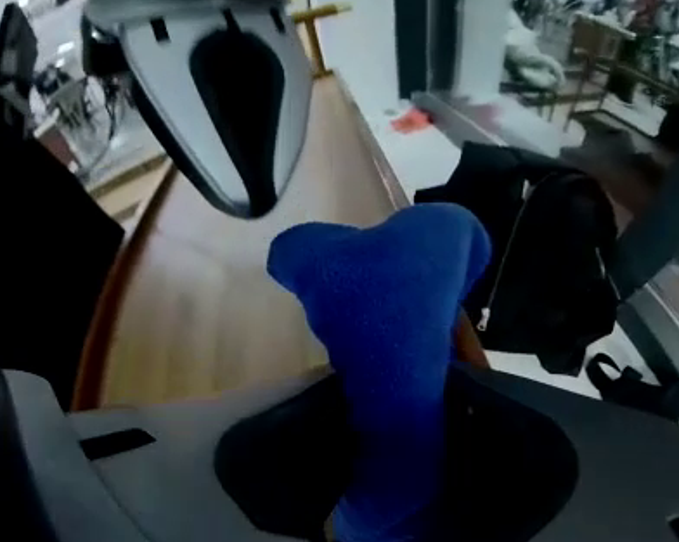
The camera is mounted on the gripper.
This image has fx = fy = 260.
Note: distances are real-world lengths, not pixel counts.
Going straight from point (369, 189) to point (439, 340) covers 16.8 centimeters.
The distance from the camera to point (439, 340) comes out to 8.1 centimeters.
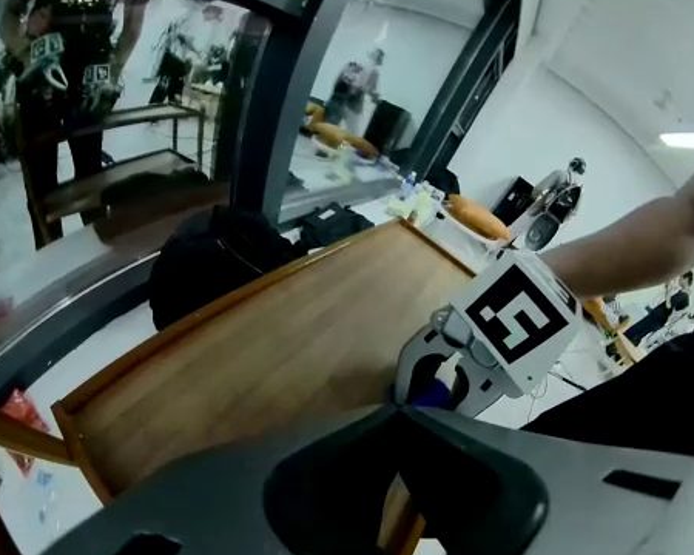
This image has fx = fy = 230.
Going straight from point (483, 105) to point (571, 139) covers 134.6 centimeters.
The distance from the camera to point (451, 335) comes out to 16.1 centimeters.
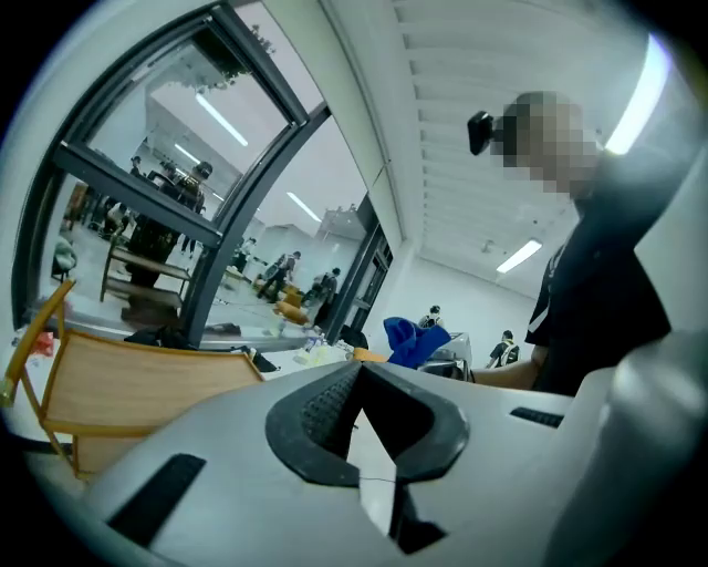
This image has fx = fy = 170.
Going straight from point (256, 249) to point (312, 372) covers 111.2 centimeters.
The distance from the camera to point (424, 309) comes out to 328.6 centimeters.
